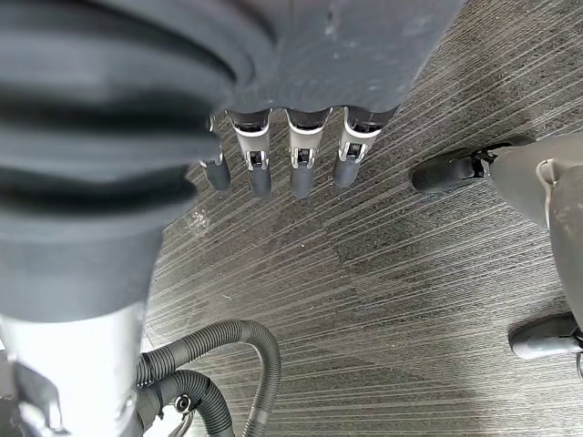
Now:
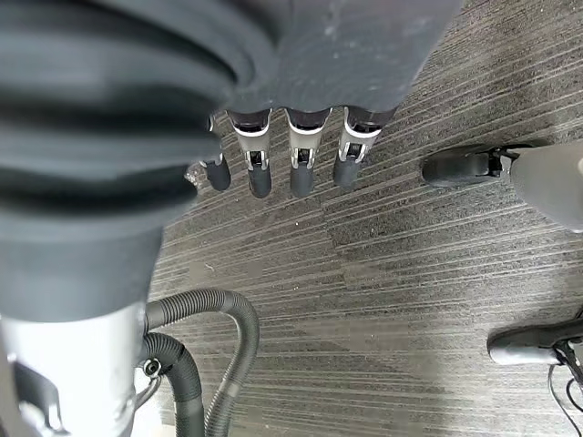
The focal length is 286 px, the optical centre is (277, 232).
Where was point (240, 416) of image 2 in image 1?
out of view
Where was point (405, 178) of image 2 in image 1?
[397, 190]
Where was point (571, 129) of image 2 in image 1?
[548, 121]
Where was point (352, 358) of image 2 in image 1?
[378, 371]
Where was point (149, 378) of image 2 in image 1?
[181, 414]
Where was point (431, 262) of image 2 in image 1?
[437, 266]
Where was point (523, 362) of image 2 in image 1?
[548, 354]
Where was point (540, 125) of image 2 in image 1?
[517, 122]
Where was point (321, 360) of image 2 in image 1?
[347, 377]
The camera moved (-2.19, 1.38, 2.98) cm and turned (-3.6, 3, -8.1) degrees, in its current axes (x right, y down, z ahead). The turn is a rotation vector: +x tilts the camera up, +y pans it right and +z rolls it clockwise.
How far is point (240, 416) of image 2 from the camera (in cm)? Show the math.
Same point in image 1: out of view, so can't triangulate
Depth by eye ≈ 96.3 cm
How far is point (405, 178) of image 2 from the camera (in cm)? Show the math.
Same point in image 1: (397, 190)
Lens distortion: small
Without the rotation = (397, 190) rotated by (3.6, -3, 8.1) degrees = (387, 189)
Shift in x = 387 - 405 = -18 px
Pixels from centre = 387 - 277 = 110 px
Depth = (focal length * move right - pixels from centre * move ahead) / shift = (286 * (-2.19) - 110 * 2.98) / (-18) = (-626.34 - 327.8) / (-18) = -954.14 / (-18) = 53.0 cm
